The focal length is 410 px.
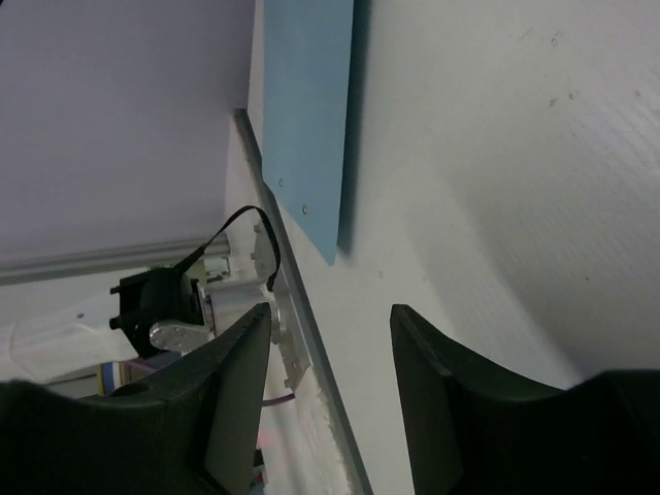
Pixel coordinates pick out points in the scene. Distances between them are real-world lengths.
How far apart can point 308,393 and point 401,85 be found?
31.1 centimetres

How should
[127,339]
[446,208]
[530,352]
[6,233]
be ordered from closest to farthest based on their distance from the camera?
[530,352]
[446,208]
[127,339]
[6,233]

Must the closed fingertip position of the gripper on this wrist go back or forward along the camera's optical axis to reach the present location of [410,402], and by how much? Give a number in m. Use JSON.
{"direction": "back", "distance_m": 0.042}

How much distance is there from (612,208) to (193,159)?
2.041ft

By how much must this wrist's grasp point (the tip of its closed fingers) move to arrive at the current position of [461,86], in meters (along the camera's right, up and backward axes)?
(0.053, 0.090, -0.014)

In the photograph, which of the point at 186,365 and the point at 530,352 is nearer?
the point at 186,365

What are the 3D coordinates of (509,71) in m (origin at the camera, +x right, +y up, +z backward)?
(0.061, 0.062, -0.140)

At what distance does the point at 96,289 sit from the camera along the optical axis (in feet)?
2.293

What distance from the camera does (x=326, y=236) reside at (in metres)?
0.298

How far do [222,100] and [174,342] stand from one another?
34.8 cm

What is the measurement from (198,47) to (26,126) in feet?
0.795

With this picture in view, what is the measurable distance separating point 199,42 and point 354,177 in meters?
0.360

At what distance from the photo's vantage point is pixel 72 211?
2.101ft

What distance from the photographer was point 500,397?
2.46 inches

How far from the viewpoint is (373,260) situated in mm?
253

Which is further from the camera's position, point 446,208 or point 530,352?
point 446,208

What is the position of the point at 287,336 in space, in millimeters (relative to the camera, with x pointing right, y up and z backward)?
(-51, -92, -432)

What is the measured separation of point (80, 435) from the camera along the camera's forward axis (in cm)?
4.2

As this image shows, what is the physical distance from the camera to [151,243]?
0.756 m

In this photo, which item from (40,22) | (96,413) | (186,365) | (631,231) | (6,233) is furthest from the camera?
(6,233)

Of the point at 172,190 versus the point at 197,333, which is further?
the point at 172,190

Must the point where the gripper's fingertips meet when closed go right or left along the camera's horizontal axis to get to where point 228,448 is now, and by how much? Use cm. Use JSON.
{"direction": "left", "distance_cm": 2.1}

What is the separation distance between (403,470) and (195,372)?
0.217 metres

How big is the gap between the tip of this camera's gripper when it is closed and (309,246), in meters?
0.222

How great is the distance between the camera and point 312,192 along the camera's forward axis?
31.5 cm

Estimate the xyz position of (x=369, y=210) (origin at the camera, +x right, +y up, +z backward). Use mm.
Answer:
(21, 24, -250)

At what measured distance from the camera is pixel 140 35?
468 millimetres
